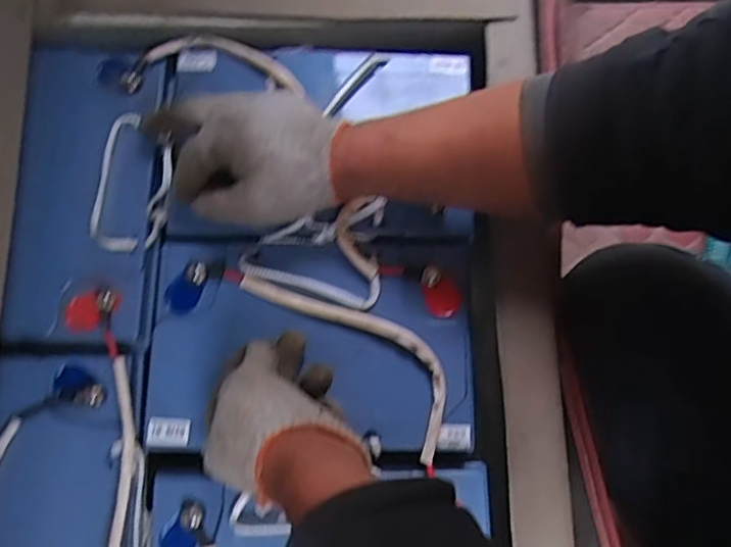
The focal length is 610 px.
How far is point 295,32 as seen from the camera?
517 mm

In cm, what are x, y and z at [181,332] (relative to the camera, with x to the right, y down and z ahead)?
(-14.5, 4.6, 48.2)

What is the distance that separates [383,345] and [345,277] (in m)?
0.061

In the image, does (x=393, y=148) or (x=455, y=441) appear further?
(x=455, y=441)

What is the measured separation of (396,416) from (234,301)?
0.508 feet

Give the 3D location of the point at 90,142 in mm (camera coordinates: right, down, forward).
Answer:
(-230, -110, 511)

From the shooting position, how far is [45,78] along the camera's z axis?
0.526 metres

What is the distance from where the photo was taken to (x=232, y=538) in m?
0.439

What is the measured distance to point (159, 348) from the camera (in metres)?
0.480

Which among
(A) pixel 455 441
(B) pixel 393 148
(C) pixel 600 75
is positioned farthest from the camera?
(A) pixel 455 441

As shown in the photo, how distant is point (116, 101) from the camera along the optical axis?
516 mm

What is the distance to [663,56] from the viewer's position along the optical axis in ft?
1.048

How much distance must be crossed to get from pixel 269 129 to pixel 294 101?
56 mm

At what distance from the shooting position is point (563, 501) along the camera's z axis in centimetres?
41.7

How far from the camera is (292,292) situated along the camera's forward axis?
478mm

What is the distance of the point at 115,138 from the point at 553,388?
397 mm

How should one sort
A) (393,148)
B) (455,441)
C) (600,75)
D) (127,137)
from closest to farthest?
(600,75) → (393,148) → (455,441) → (127,137)

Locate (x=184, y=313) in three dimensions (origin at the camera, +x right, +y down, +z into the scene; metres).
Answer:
(-0.143, 0.032, 0.484)

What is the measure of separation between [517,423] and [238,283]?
0.768ft

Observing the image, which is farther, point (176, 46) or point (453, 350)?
point (176, 46)

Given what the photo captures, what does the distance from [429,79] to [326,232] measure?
6.27 inches

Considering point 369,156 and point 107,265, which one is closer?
point 369,156

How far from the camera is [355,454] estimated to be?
1.236ft
